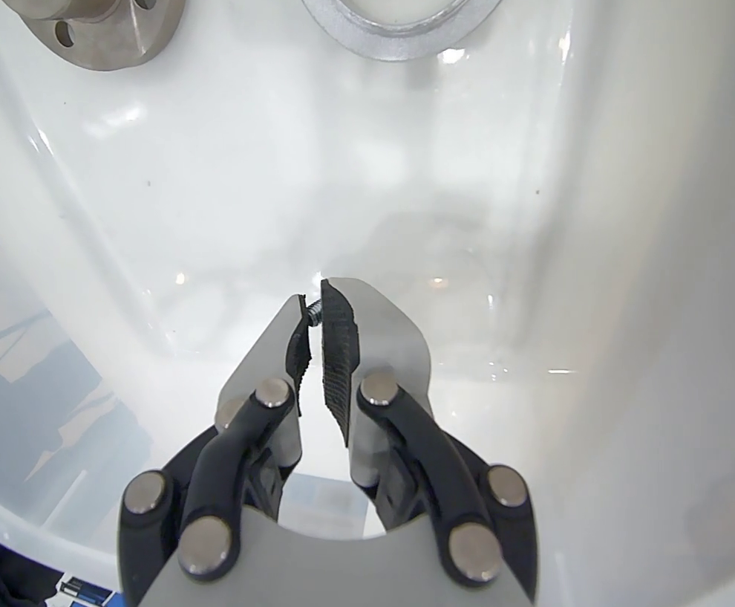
**Measure how much further back the point at x=583, y=316 is relative to the point at x=234, y=423.
(A) 2.3 in
(B) 7.8 in
(C) 4.3 in
(D) 14.4 in**
A

**Depth estimate for the point at x=332, y=140, please.
(A) 6.0 in
(B) 4.3 in**
B

**Could you estimate how far the point at x=691, y=241 is from the camera?
(A) 4.1 in
(B) 2.9 in**
A

**Quick one: depth of the point at x=407, y=285?
(A) 10.1 in
(B) 2.9 in
(C) 18.7 in
(D) 5.5 in**
D

**How much deeper does the point at x=474, y=229 sit in the image than the point at x=229, y=412?
(A) 1.6 in
(B) 3.4 in**
A

